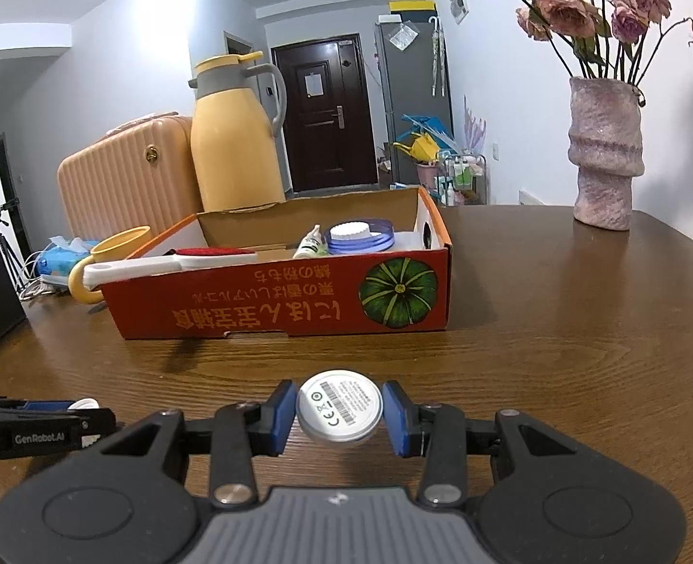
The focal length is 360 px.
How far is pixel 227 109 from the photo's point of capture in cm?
48.3

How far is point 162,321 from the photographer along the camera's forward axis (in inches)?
11.93

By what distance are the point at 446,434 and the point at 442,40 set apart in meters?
3.182

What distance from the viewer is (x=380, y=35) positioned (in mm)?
2467

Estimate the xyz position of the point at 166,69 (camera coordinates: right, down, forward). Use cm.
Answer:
(-144.7, -176.4, 226.6)

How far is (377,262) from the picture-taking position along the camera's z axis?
0.832 feet

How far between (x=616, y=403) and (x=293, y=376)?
0.230m

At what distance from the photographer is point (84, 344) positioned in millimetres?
326

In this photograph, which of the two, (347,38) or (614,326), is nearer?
(614,326)

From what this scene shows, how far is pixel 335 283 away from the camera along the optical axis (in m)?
0.265

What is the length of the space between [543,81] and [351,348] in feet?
4.096

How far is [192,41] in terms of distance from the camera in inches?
88.58

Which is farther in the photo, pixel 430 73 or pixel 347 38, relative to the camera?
pixel 347 38

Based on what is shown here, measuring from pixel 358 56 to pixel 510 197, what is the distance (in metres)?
3.561

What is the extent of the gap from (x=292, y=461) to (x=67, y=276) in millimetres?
534

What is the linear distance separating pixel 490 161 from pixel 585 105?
1540 millimetres

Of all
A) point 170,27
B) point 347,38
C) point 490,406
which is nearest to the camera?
point 490,406

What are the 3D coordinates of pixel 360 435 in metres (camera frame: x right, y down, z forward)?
(0.005, 0.056, 0.122)

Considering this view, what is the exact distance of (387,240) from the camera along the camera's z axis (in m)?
0.324

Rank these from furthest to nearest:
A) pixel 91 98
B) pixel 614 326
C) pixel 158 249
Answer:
pixel 91 98
pixel 158 249
pixel 614 326

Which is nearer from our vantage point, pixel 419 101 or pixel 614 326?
pixel 614 326

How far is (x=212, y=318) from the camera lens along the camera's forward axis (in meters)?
0.294

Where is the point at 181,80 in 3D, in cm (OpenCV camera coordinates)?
(-130.1, -164.2, 231.0)
